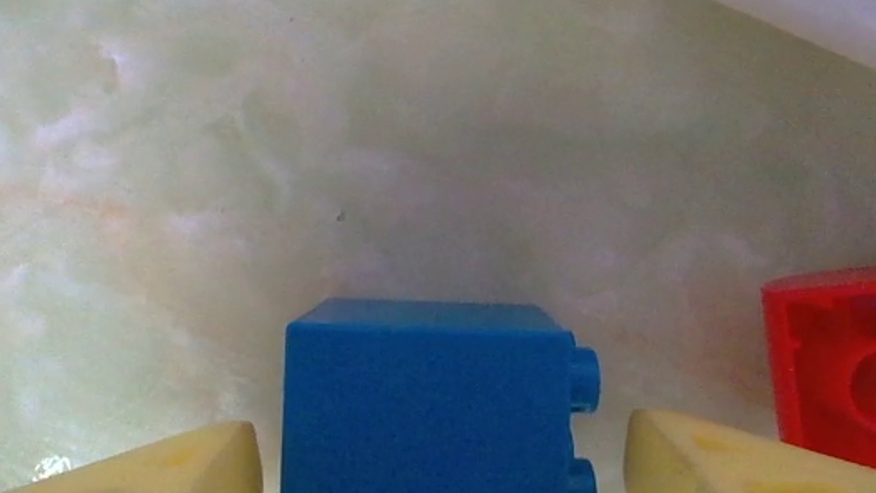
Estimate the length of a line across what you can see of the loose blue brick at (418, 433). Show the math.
Actual size ≈ 3.8 cm
Edge pixels: (282, 429), (571, 439)
Size in pixels = √((571 - 282)² + (439 - 429)²) = 289 px
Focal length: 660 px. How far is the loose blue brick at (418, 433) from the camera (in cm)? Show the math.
Depth = focal length · actual size / size in pixels = 660 · 3.8 / 289 = 8.7 cm
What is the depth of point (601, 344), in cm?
11.7
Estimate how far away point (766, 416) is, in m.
0.116
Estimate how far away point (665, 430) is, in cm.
8.1
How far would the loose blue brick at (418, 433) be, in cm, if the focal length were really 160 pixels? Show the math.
Depth = focal length · actual size / size in pixels = 160 · 3.8 / 289 = 2.1 cm
